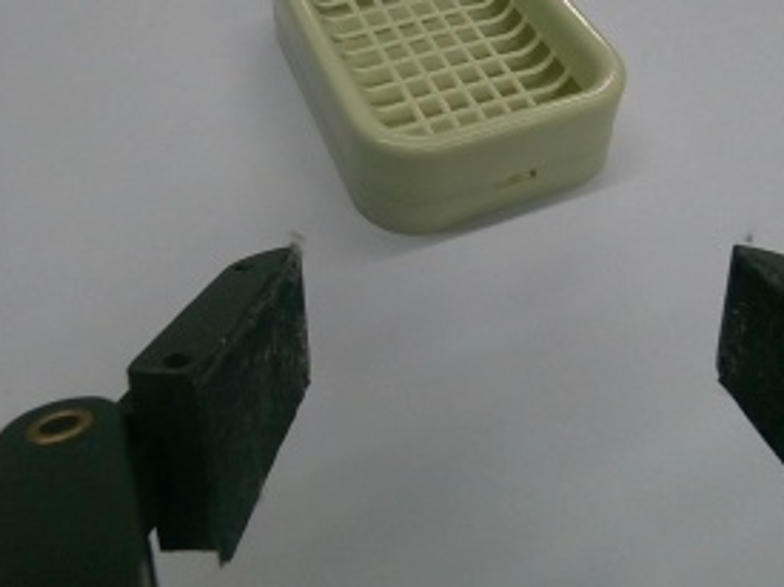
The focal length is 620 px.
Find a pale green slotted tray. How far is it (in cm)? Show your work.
Position in the image: (460, 78)
Endpoints: (309, 98), (573, 8)
Span in pixels = √((573 - 309)² + (98 - 8)²) = 279 px
Real span ≈ 8.8 cm
Depth = focal length · real span / span in pixels = 620 · 8.8 / 279 = 19.6 cm
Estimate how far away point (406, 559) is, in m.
0.13
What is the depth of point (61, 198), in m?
0.18
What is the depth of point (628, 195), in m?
0.20
